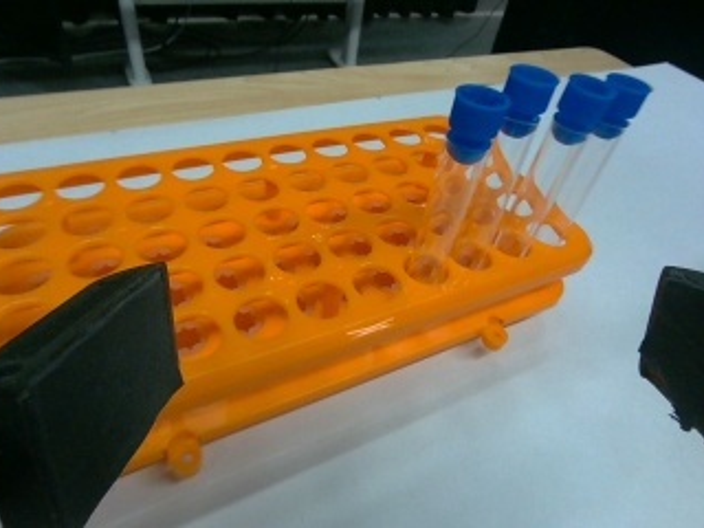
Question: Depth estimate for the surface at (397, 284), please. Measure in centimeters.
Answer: 18.2

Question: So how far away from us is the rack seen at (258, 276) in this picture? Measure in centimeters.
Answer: 17.7

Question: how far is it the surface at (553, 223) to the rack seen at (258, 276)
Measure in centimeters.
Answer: 12.8

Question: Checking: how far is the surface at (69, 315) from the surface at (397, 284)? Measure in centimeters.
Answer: 12.8

